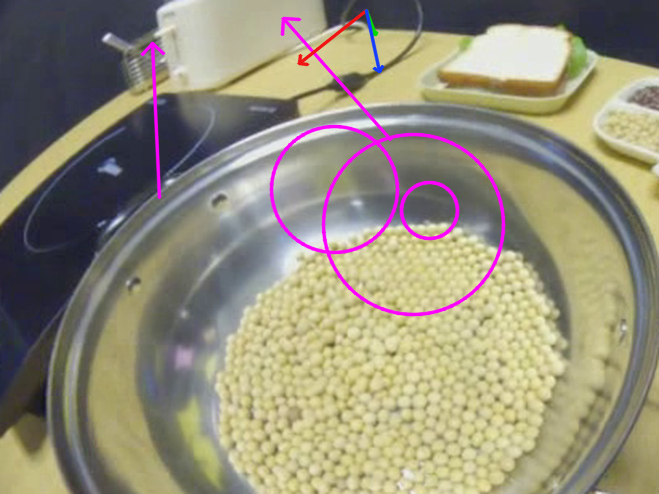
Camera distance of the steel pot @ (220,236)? about 294 millimeters
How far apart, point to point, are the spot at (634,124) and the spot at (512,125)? about 187 millimeters
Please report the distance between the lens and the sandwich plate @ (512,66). about 428 millimeters
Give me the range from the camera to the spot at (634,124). about 354 millimeters
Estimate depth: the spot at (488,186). about 259 millimeters
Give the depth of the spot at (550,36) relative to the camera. about 470 millimeters
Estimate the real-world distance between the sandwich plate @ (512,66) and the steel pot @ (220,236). about 306 millimeters
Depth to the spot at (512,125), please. about 244 millimeters
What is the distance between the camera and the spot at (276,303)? about 279 millimeters
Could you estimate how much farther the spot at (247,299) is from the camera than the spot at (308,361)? about 41 millimeters
